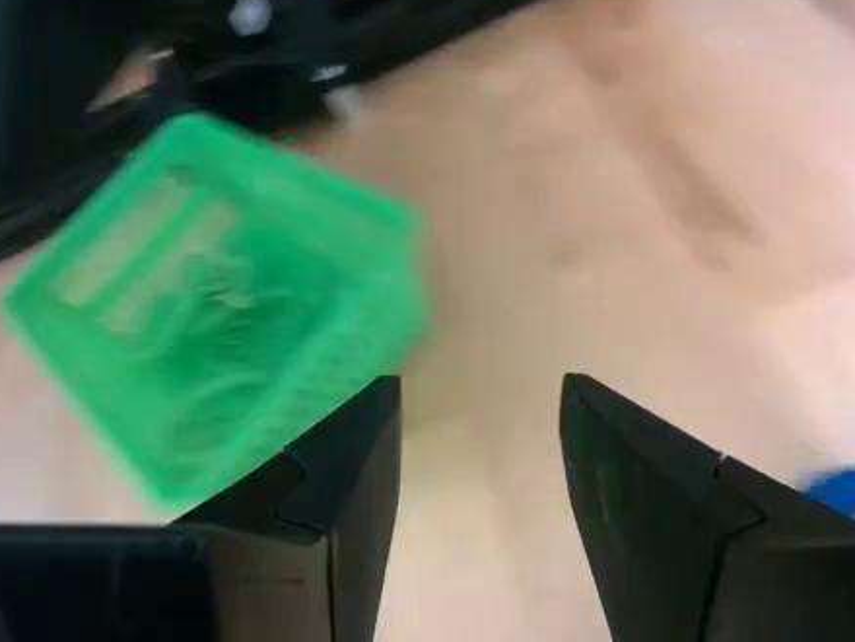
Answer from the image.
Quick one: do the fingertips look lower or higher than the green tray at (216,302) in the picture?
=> Lower
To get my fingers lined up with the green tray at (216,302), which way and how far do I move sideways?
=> Left 0.098 m
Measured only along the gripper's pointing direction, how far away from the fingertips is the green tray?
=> Approximately 0.147 m
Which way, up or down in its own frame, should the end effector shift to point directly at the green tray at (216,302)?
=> Down
